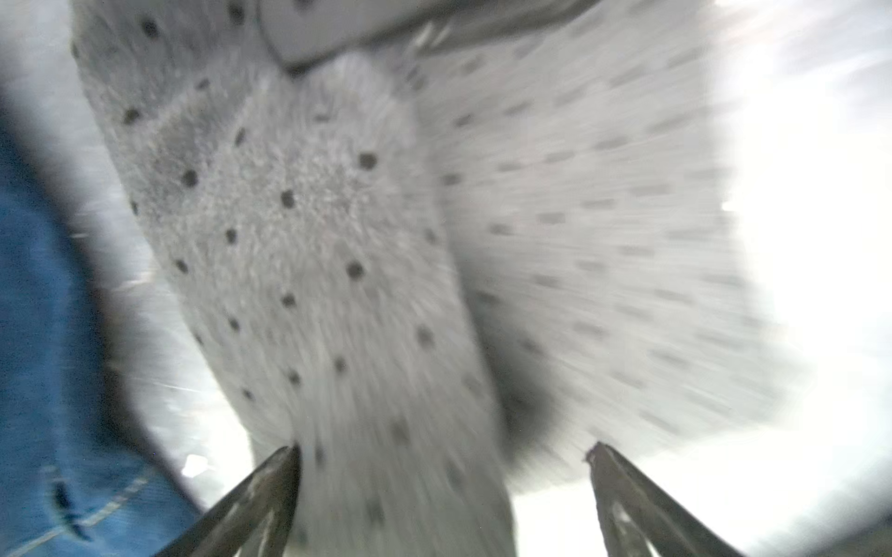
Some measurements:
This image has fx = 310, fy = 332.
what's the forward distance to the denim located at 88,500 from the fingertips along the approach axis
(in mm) The remaining forward travel before the fingers are even with the denim located at 88,500 is 13 mm.
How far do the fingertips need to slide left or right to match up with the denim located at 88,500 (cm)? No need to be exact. The side-to-side move that centers the gripper on the denim located at 88,500 is 15 cm to the left.
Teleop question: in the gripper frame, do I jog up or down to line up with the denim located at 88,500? In the gripper frame, pointing straight at the denim located at 88,500 requires the gripper to move down.
